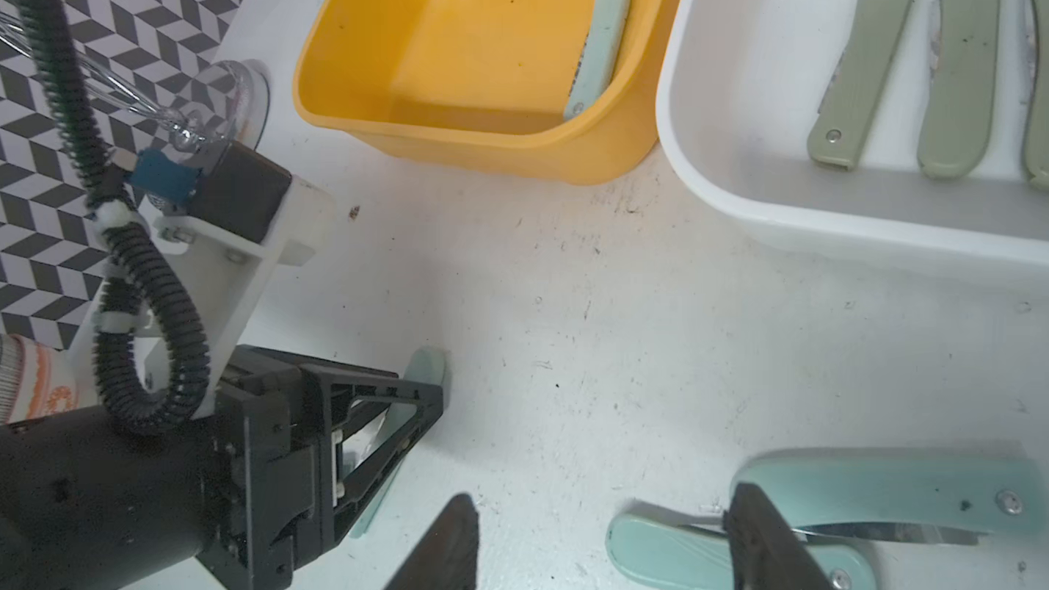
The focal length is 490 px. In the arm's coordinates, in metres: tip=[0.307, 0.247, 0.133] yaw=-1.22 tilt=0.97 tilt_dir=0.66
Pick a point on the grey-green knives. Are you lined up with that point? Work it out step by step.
Grey-green knives: at (959, 59)
Spot straight below the gripper: (702, 500)
Gap right in the image ~ 0.124 m
Gap up in the image ~ 0.154 m
Image right, in the arm's axes = (cos(yaw), sin(yaw)) = (cos(-1.22), sin(-1.22)) = (0.344, -0.939)
Image up, in the arm's axes = (-sin(yaw), cos(yaw)) = (0.939, 0.344)
Move = gap right * image right + gap up * image up = 0.124 * (0.344, -0.939) + 0.154 * (0.939, 0.344) = (0.187, -0.063) m
Goal = tip + move = (0.307, 0.247) + (0.187, -0.063) = (0.494, 0.184) m
Length of the move = sqrt(0.187**2 + (-0.063)**2) = 0.197 m
Lined up (within 0.02 m)? 0.197 >= 0.02, so no
